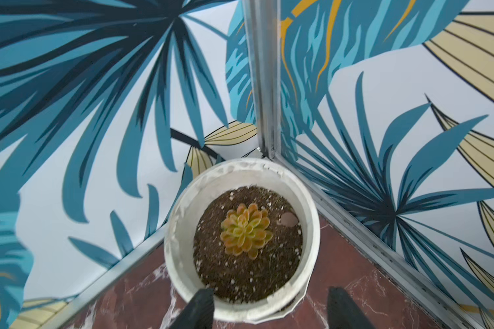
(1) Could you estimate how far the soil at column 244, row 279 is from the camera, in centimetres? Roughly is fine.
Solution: 26
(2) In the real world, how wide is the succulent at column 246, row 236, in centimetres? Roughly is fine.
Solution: 6
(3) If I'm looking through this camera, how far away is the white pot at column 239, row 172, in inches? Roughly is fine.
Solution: 12
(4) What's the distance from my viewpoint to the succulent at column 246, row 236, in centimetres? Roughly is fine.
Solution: 27
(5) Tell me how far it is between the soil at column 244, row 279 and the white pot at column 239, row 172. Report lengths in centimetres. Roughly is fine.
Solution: 12
